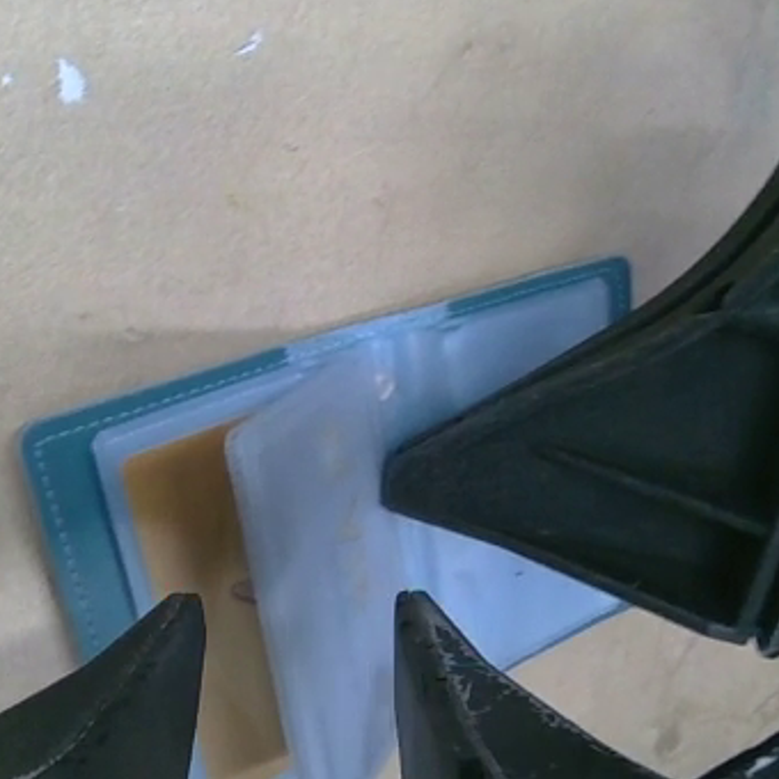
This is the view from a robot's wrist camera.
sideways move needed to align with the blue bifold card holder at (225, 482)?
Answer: 17 millimetres to the left.
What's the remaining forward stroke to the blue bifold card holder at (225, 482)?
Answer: 43 millimetres.
